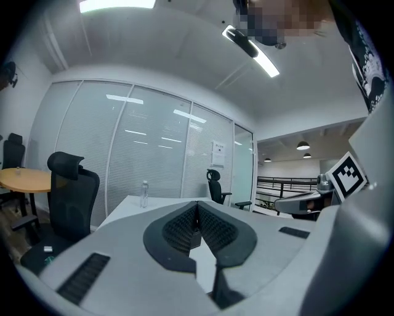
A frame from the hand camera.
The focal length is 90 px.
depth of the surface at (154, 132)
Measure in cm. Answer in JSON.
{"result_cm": 127.4}
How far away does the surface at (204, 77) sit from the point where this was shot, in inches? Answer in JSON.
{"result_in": 72.3}
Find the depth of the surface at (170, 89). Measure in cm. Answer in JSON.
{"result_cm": 145.7}
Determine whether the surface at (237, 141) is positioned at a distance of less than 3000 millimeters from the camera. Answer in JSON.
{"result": true}
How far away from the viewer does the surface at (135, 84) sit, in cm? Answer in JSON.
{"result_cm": 115.6}
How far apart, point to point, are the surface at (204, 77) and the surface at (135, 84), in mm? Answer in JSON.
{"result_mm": 1578}
